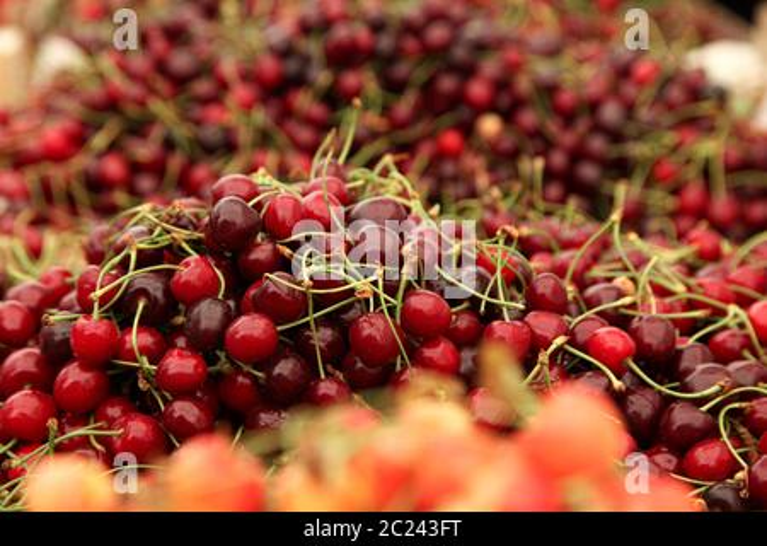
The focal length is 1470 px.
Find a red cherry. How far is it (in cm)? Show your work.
Position in the image: (137, 437)
Opposite edges: (111, 427), (166, 442)
Size in the image = √((166 − 111)² + (442 − 427)²) = 57 px
Real size ≈ 2.2 cm
Distance from the camera = focal length × real size ÷ size in the image = 1470 × 2.2 ÷ 57 = 56.7 cm
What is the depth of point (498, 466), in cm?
41.6
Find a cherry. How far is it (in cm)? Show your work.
Position in the image: (686, 425)
Opposite edges: (658, 429), (715, 422)
Size in the image = √((715 − 658)² + (429 − 422)²) = 57 px
Real size ≈ 2.2 cm
Distance from the camera = focal length × real size ÷ size in the image = 1470 × 2.2 ÷ 57 = 56.7 cm
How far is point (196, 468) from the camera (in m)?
0.42
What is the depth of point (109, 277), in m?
0.59
